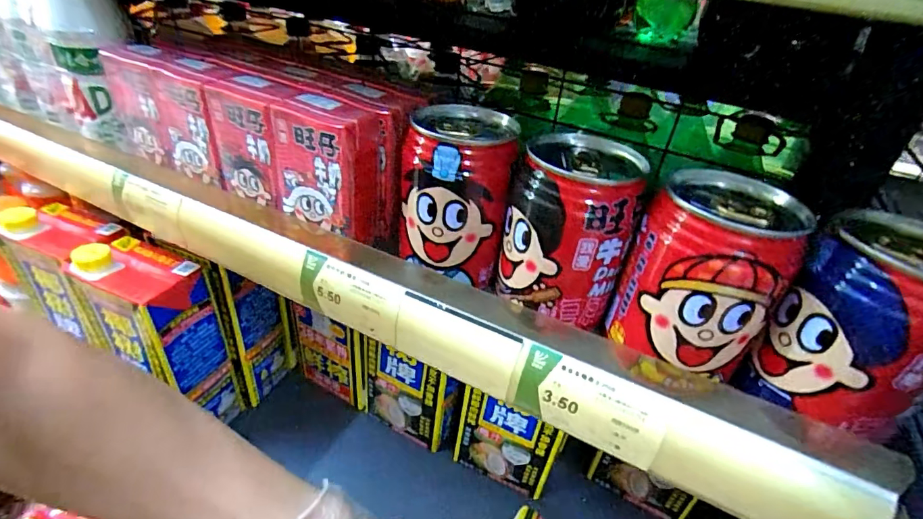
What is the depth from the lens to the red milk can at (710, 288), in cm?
21.1
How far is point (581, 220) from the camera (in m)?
0.207
